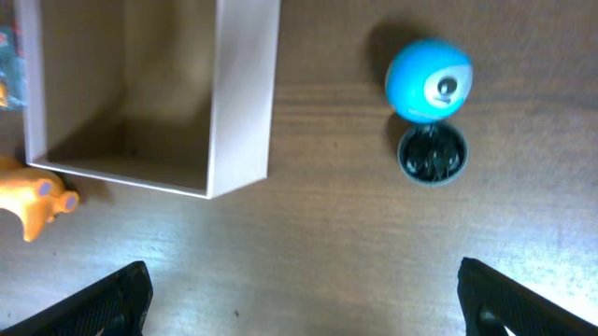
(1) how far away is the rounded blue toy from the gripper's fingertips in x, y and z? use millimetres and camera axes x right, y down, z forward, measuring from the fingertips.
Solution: (90, -99, 107)
